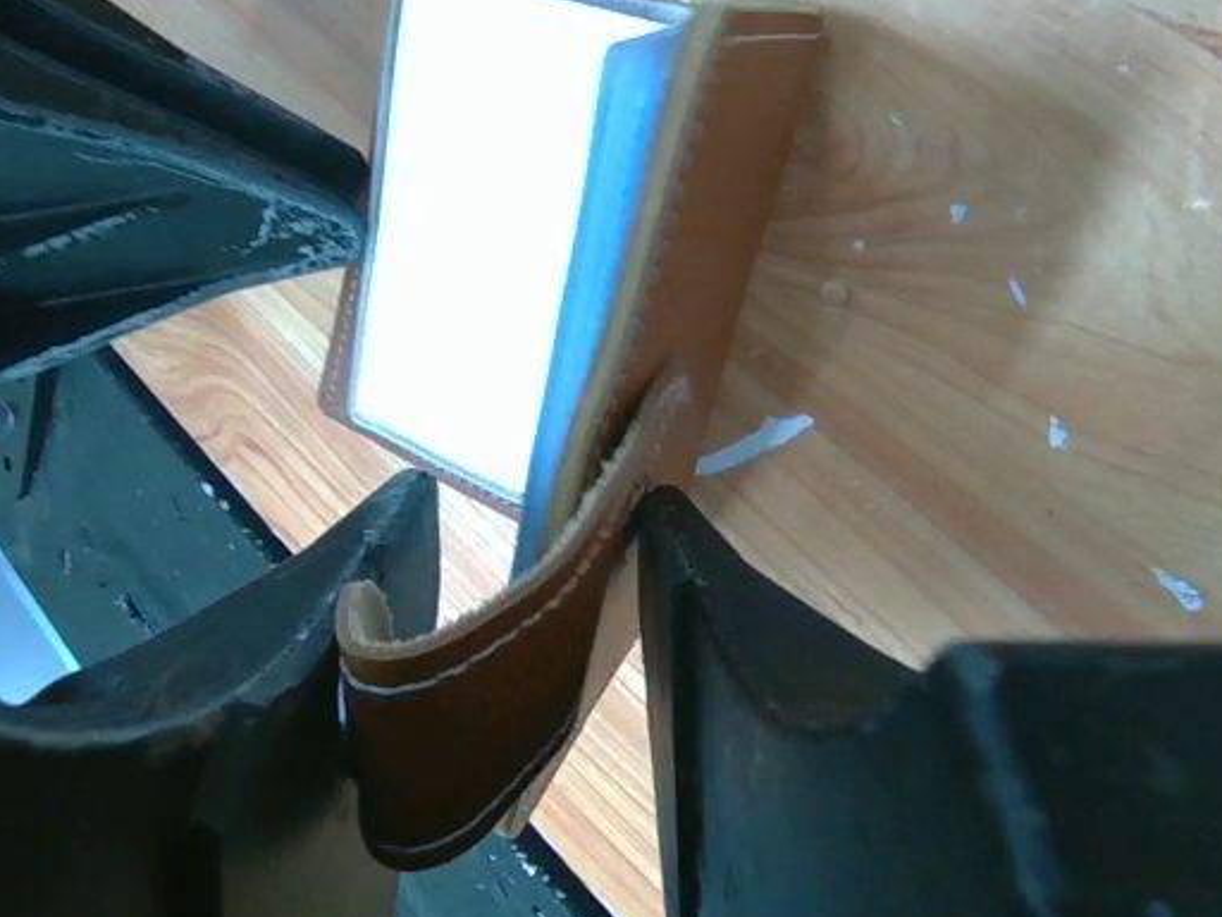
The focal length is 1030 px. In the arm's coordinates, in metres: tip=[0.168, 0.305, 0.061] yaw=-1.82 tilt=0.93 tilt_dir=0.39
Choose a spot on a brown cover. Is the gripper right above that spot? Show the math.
Brown cover: pixel (471, 698)
Going straight down, the gripper lands at: (701, 436)
Offset right in the picture ~ 0.027 m, after correcting for the viewing angle (in raw pixels, the point is left of the landing spot)
Offset up in the picture ~ -0.006 m
Picture right, in the arm's axes = (cos(yaw), sin(yaw)) = (cos(-1.82), sin(-1.82)) = (-0.247, -0.969)
Picture up, in the arm's axes = (-sin(yaw), cos(yaw)) = (0.969, -0.247)
Move = offset right * picture right + offset up * picture up = 0.027 * (-0.247, -0.969) + (-0.006) * (0.969, -0.247) = (-0.012, -0.025) m
Goal = tip + move = (0.168, 0.305) + (-0.012, -0.025) = (0.156, 0.280) m
Length of the move = sqrt((-0.012)**2 + (-0.025)**2) = 0.028 m
Lined up (within 0.02 m)? 0.028 >= 0.02, so no
